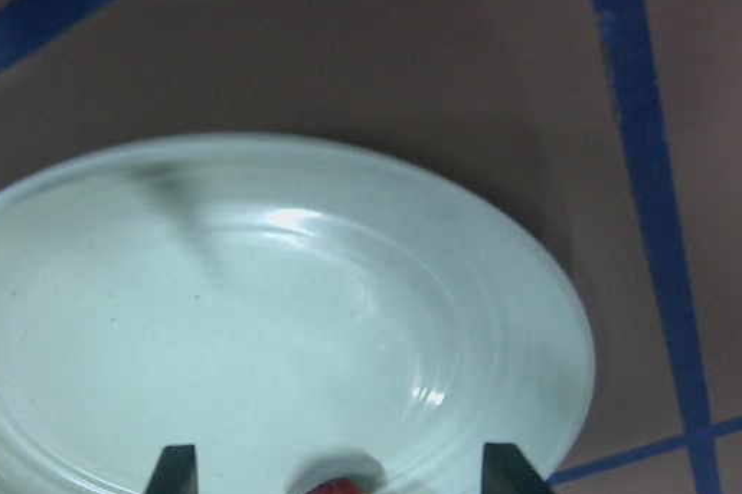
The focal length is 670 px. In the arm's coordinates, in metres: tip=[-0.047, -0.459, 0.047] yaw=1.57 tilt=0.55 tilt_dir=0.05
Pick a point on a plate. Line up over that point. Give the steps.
Plate: at (298, 307)
Going straight down, the gripper lands at: (327, 329)
Offset right in the picture ≈ -0.008 m
Offset up in the picture ≈ 0.009 m
Picture right, in the arm's axes = (cos(yaw), sin(yaw)) = (cos(1.57), sin(1.57)) = (0.001, 1.000)
Picture up, in the arm's axes = (-sin(yaw), cos(yaw)) = (-1.000, 0.001)
Move = offset right × picture right + offset up × picture up = -0.008 × (0.001, 1.000) + 0.009 × (-1.000, 0.001) = (-0.009, -0.008) m
Goal = tip + move = (-0.047, -0.459) + (-0.009, -0.008) = (-0.056, -0.467) m
Length of the move = √((-0.009)² + (-0.008)²) = 0.012 m
Lined up before moving (within 0.02 m)? 0.012 < 0.02, so yes
